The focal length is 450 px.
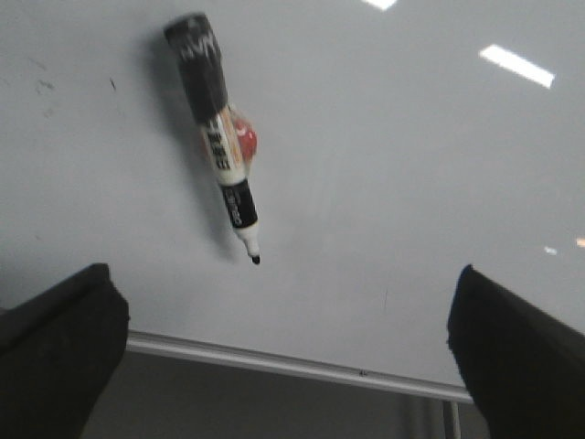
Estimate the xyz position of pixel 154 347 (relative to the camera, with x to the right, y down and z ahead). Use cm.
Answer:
(-9.5, 10.2, 30.8)

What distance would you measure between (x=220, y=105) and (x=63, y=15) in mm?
79

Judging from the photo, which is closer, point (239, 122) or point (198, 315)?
point (239, 122)

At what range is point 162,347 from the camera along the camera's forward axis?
1.018 feet

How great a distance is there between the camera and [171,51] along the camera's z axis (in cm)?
21.5

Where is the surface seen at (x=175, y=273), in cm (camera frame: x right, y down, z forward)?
(-7.5, 4.7, 28.4)

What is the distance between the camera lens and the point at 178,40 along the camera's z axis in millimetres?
192

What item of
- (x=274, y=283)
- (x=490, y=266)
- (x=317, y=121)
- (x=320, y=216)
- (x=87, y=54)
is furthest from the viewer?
(x=490, y=266)

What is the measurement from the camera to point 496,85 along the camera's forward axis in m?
0.256

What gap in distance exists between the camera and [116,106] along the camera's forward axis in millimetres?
223

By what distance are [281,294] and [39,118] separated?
7.00 inches

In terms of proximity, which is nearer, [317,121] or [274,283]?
[317,121]

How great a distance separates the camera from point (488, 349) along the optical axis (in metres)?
0.085

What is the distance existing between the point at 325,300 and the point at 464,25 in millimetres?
193

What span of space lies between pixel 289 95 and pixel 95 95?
0.096 m

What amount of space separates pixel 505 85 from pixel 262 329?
0.729 ft

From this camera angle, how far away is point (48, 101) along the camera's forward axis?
0.217 metres

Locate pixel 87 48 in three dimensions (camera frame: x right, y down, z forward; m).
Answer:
(-0.095, -0.069, 0.209)

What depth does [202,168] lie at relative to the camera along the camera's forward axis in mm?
249

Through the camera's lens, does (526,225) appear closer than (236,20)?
No

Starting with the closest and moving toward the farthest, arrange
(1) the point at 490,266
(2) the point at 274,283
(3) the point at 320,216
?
1. (3) the point at 320,216
2. (2) the point at 274,283
3. (1) the point at 490,266

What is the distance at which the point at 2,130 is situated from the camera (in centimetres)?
22.1

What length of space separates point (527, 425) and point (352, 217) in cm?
21.0
